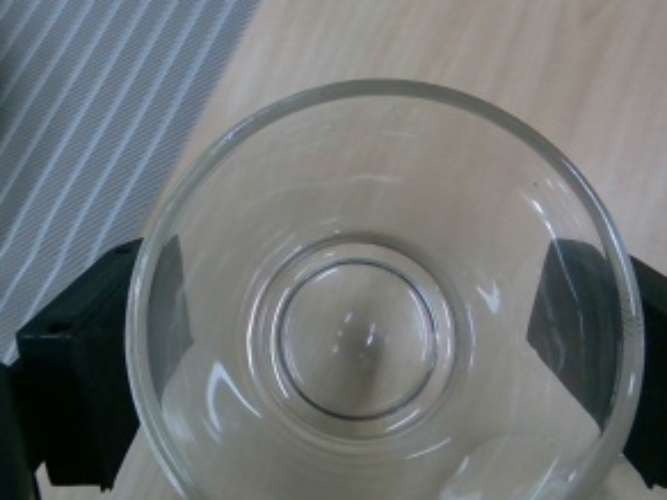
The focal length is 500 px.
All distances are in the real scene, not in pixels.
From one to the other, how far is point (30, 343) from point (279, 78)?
0.179m

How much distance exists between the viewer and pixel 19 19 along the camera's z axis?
0.752 ft

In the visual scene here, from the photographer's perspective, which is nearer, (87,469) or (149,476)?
(87,469)

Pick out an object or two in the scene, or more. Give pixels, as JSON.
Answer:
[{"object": "glass", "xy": [384, 204]}]

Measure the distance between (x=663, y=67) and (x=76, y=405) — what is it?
24.9 centimetres

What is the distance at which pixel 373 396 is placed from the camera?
0.443 feet

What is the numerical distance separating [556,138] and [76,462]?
0.204m

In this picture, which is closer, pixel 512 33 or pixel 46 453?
pixel 46 453

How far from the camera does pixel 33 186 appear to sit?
21.1 cm

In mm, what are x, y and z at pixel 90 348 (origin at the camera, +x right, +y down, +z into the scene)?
(-34, 14, 67)

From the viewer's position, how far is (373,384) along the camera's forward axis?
13.6cm

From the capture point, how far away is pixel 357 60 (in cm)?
21.9

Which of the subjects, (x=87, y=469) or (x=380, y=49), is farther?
(x=380, y=49)

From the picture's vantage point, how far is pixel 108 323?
7.3cm

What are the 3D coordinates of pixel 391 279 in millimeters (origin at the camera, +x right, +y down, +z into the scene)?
(16, 8, 142)

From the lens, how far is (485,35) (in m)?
0.219

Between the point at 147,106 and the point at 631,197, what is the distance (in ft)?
0.681

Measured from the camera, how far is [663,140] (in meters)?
0.206
